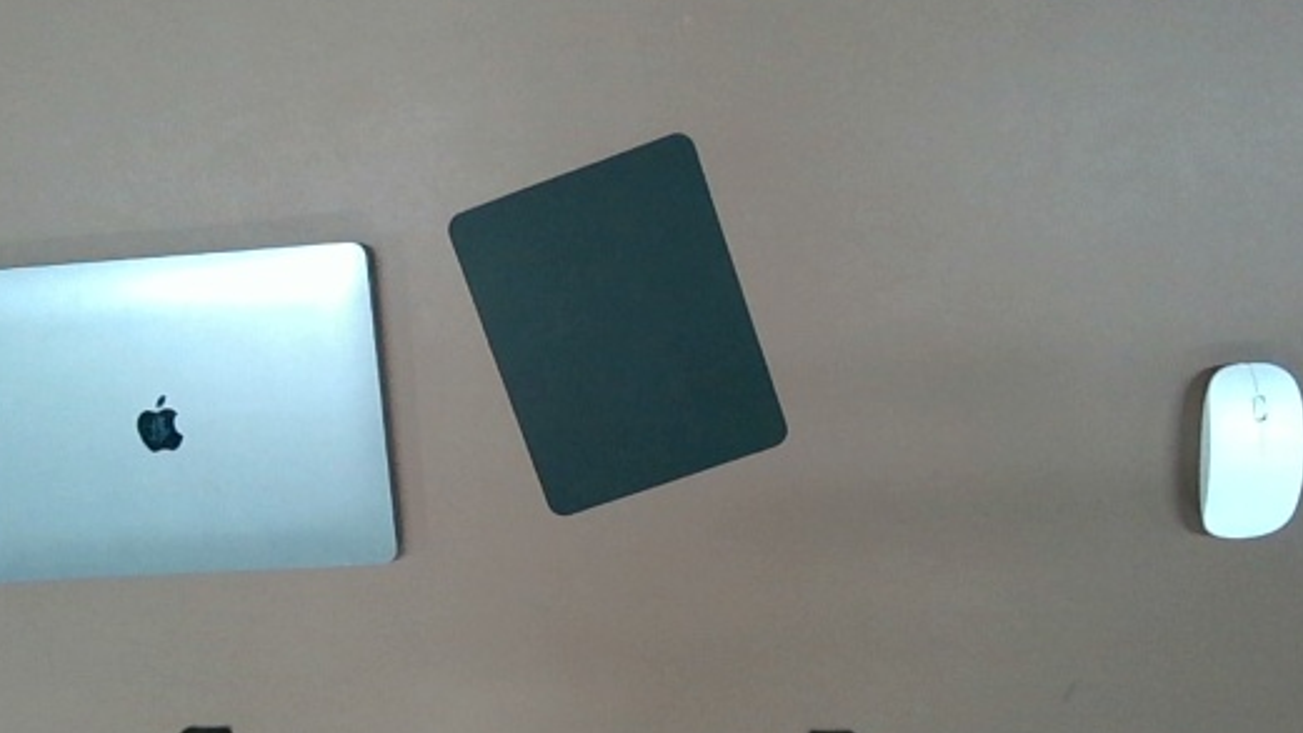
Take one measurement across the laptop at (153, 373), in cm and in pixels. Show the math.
Physical size ≈ 21.1 cm
Endpoints: (145, 258), (169, 572)
Size in pixels = sqrt((169 - 145)^2 + (572 - 258)^2) = 315 px
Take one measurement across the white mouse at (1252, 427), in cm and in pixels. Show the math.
Physical size ≈ 11.1 cm
Endpoints: (1252, 363), (1252, 536)
Size in pixels = 536 - 363 = 173 px
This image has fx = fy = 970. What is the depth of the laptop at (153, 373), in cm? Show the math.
Depth = focal length * physical size / size in pixels = 970 * 21.1 / 315 = 65.0 cm
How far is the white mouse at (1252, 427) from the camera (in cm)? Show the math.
Depth = focal length * physical size / size in pixels = 970 * 11.1 / 173 = 62.2 cm
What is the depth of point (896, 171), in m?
0.601
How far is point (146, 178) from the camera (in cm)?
62.3
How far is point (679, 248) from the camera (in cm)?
61.4
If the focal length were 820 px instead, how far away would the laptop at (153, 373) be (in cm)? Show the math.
Depth = focal length * physical size / size in pixels = 820 * 21.1 / 315 = 54.9 cm
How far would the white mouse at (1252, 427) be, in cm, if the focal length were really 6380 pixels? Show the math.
Depth = focal length * physical size / size in pixels = 6380 * 11.1 / 173 = 409.4 cm
